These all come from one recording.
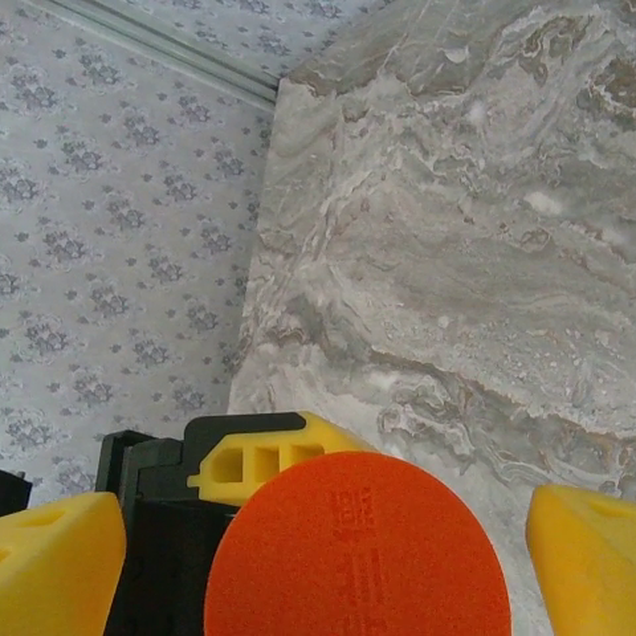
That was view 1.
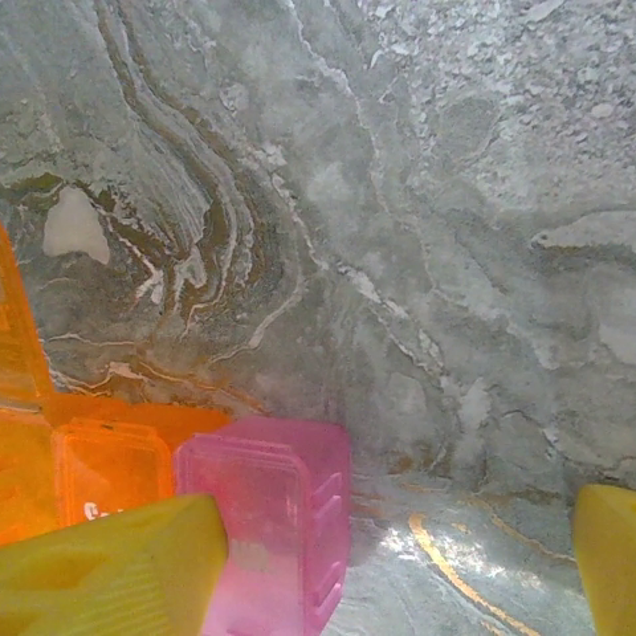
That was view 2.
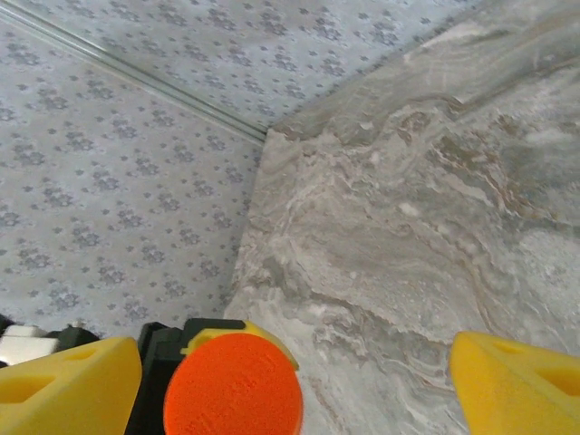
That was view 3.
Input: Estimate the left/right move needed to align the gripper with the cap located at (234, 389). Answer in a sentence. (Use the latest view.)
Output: The lateral offset of the cap located at (234, 389) from the gripper fingertips is 22mm left.
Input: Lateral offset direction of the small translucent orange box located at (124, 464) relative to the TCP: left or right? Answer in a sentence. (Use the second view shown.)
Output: To grasp the small translucent orange box located at (124, 464), the jaws have to slide left.
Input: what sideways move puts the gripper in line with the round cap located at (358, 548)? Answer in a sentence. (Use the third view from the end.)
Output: The lateral shift required before the jaws line up with the round cap located at (358, 548) is 5mm right.
